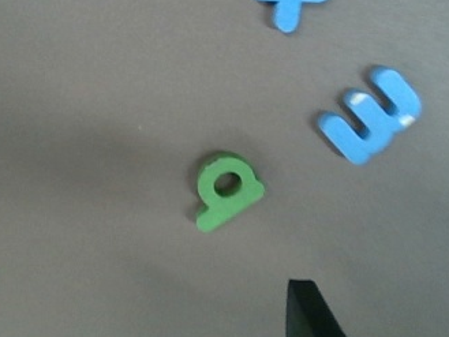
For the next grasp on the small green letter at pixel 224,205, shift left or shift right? right
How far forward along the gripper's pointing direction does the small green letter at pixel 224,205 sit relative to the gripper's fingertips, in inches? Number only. 2.2
